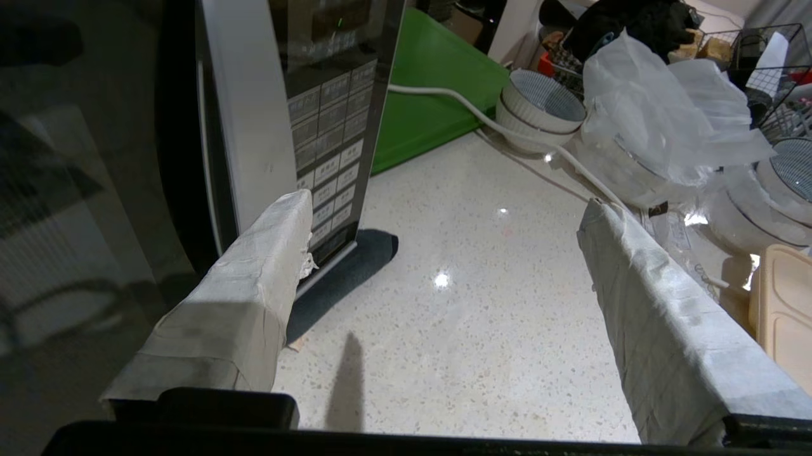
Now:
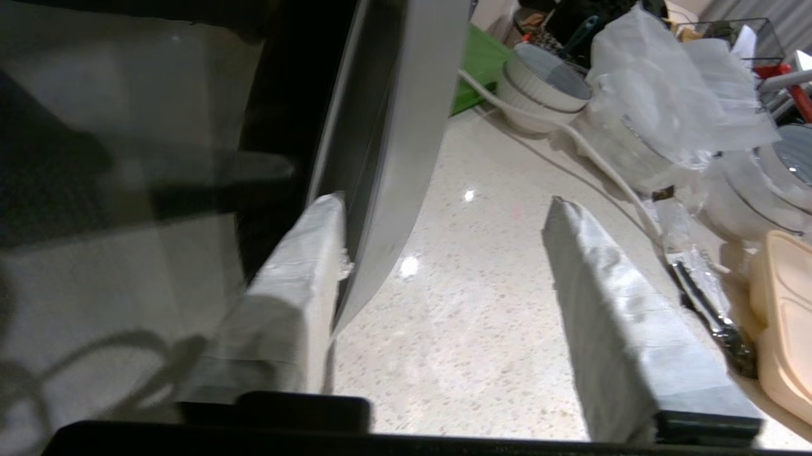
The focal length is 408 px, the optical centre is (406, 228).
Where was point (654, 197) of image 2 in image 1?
[650, 213]
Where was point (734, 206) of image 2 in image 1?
[735, 220]
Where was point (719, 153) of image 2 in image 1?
[721, 168]
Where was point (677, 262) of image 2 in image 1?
hidden
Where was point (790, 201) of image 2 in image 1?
[789, 215]
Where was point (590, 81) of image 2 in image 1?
[587, 103]
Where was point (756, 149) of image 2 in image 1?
[755, 164]
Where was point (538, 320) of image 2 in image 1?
[520, 330]
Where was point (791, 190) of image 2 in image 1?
[789, 204]
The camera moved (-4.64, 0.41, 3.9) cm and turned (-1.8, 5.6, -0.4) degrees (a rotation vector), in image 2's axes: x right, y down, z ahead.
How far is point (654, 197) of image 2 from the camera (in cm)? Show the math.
Same point in image 1: (650, 213)
Lens distortion: small
With the camera's turn undone = (650, 213) rotated by (1.8, -5.6, 0.4) degrees = (599, 203)
Shift in x = 599 - 654 = -55 px
Pixels from centre = 599 - 406 = 193 px
Depth = (focal length * move right - pixels from centre * move ahead) / shift = (408 * (-4.64) - 193 * 3.9) / (-55) = (-1893.12 - 752.7) / (-55) = -2645.82 / (-55) = 48.1 cm
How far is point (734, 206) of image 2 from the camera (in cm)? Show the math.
Same point in image 1: (735, 220)
Lens distortion: small
With the camera's turn undone = (735, 220) rotated by (1.8, -5.6, 0.4) degrees = (674, 210)
Shift in x = 674 - 734 = -60 px
Pixels from centre = 674 - 406 = 268 px
Depth = (focal length * move right - pixels from centre * move ahead) / shift = (408 * (-4.64) - 268 * 3.9) / (-60) = (-1893.12 - 1045.2) / (-60) = -2938.32 / (-60) = 49.0 cm
